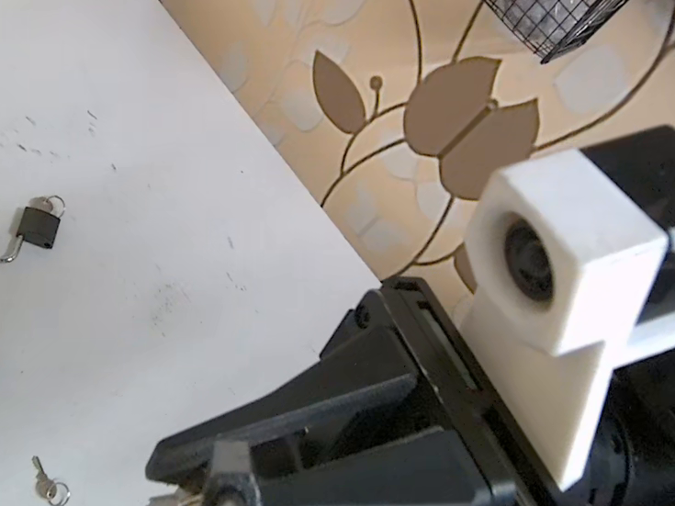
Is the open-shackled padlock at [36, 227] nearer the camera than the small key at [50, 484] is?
No.
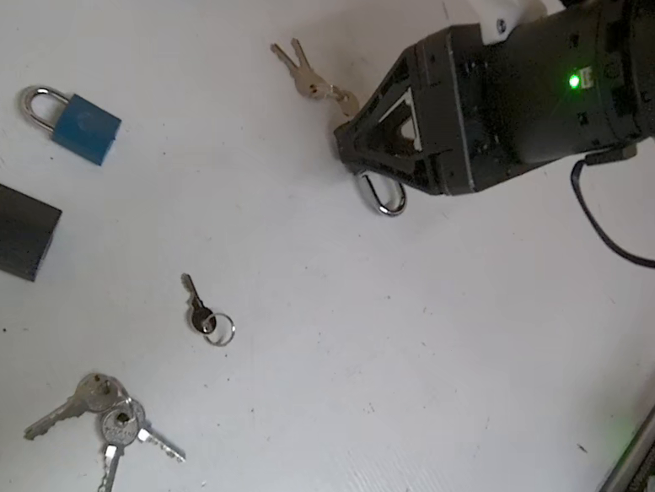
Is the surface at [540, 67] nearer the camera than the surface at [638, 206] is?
Yes.
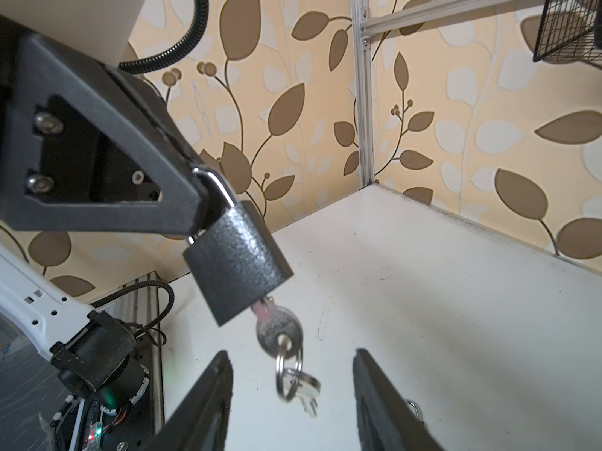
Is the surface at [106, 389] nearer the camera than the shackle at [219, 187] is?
No.
